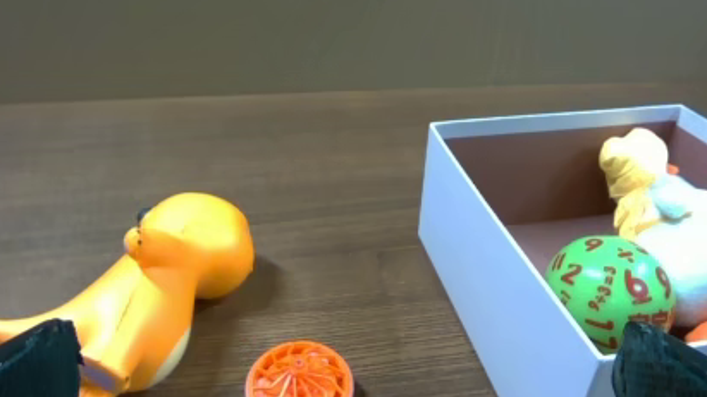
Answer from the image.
The distance between the lens and the box located at x=515, y=198 is 40 centimetres.
Only counting the approach direction, the green ball located at x=608, y=279 is forward of the fingertip plane by 15 centimetres.
I need to move sideways to line up with the green ball located at x=608, y=279, and the move is 13 centimetres to the right.
To line up with the box located at x=515, y=198, the gripper must shift right.
